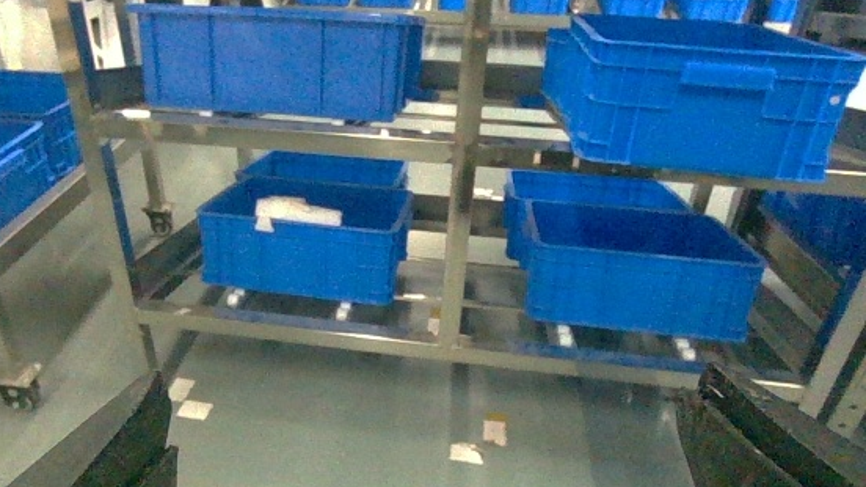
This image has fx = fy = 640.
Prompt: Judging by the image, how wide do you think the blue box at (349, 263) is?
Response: The span of the blue box at (349, 263) from edge to edge is 0.42 m.

